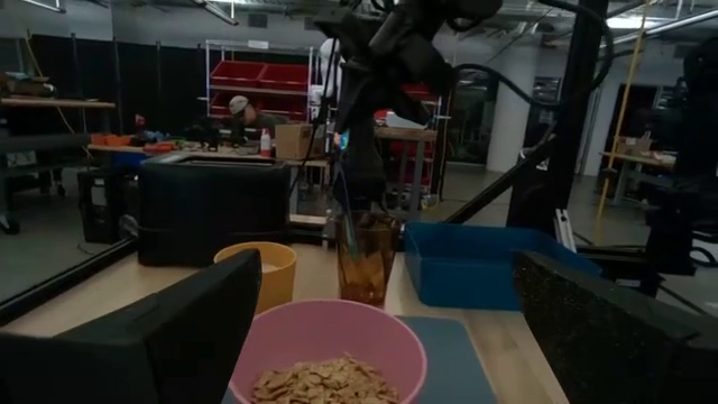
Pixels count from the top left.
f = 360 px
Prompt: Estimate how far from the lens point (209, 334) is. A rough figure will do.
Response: 3 in, roughly.

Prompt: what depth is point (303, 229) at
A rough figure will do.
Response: Maybe 29 in.

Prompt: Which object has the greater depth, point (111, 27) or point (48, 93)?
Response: The farther one is point (111, 27).

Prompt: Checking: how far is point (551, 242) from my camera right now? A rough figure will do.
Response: 24 in, roughly.

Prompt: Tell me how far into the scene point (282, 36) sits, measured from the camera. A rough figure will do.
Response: Roughly 173 in.

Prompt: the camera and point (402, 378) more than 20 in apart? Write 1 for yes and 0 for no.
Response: 0

